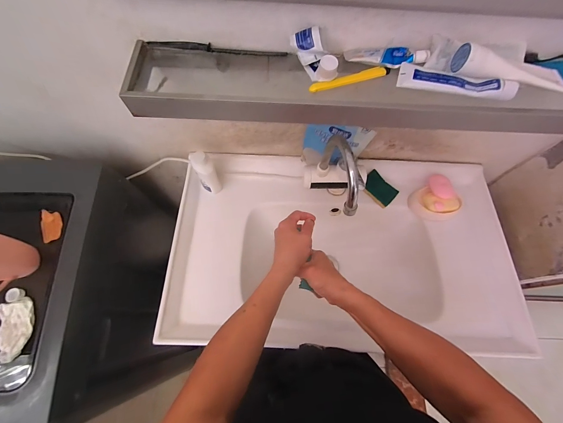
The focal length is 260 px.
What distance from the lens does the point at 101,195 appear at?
1.927ft

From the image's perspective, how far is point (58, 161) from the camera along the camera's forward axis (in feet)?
2.46

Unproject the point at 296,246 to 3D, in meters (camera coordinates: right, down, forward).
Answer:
(0.025, 0.058, 0.428)

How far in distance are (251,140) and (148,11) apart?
1.019ft

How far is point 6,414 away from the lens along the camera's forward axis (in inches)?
17.41

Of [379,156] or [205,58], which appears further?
[379,156]

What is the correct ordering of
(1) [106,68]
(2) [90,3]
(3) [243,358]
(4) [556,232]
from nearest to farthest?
1. (3) [243,358]
2. (2) [90,3]
3. (1) [106,68]
4. (4) [556,232]

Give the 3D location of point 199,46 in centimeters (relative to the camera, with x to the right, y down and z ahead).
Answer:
(-13.5, -27.1, 41.9)

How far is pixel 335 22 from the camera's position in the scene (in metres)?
0.38

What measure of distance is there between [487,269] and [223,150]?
0.72 m

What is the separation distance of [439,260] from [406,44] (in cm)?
48.8

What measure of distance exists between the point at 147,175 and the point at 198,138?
251 mm

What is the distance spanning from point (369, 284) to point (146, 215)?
2.241 feet

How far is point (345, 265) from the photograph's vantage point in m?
0.77

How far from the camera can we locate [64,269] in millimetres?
508

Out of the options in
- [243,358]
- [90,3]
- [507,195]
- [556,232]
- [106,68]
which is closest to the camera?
[243,358]

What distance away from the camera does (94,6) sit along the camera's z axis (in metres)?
0.38

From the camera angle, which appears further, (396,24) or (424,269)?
(424,269)

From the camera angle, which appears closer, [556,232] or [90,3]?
[90,3]

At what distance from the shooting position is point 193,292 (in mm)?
604

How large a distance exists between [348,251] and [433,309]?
255 millimetres

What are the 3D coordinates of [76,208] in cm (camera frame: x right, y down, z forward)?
(-43.7, -0.6, 54.5)

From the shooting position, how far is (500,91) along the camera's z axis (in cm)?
37.4
